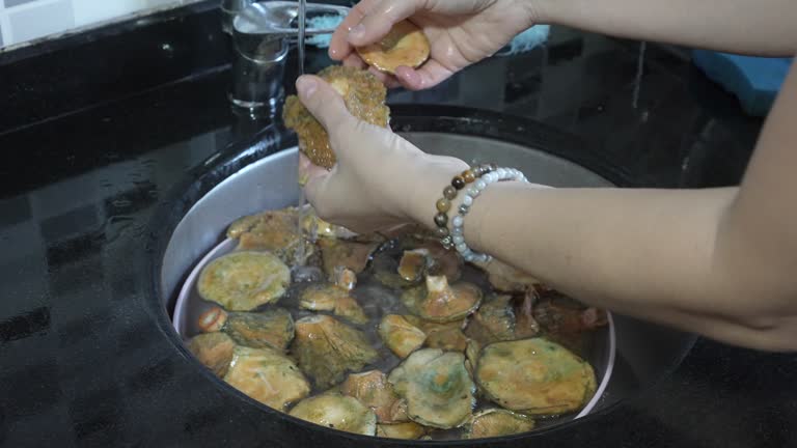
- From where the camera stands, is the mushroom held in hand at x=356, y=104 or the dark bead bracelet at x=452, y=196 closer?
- The dark bead bracelet
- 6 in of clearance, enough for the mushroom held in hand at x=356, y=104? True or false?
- True
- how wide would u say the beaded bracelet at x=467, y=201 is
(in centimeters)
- 6.2 cm
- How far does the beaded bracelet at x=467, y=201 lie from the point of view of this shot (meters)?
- 0.852 m
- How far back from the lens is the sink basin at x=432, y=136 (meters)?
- 1.230 m
